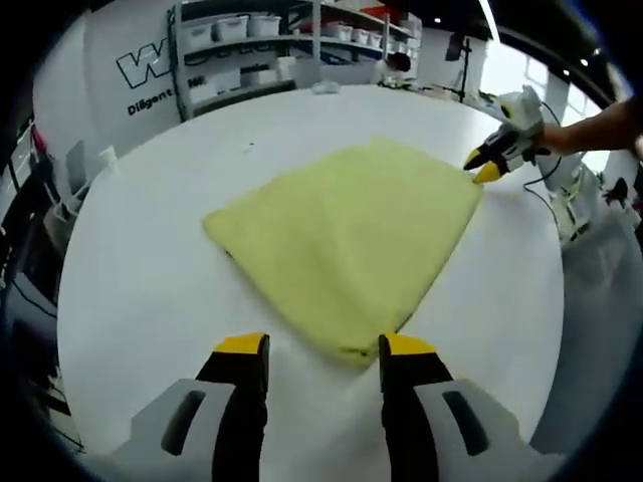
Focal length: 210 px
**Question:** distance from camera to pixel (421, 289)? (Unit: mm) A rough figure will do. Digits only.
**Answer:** 167

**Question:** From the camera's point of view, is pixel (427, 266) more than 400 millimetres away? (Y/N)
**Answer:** N

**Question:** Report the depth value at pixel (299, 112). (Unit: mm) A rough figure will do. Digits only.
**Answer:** 546

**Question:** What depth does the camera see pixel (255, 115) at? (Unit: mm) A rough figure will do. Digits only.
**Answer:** 547

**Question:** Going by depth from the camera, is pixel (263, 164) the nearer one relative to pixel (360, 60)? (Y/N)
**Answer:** Y

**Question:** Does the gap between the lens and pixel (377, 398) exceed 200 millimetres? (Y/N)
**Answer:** N

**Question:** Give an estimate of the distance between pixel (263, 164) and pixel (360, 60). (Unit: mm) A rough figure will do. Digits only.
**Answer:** 3989

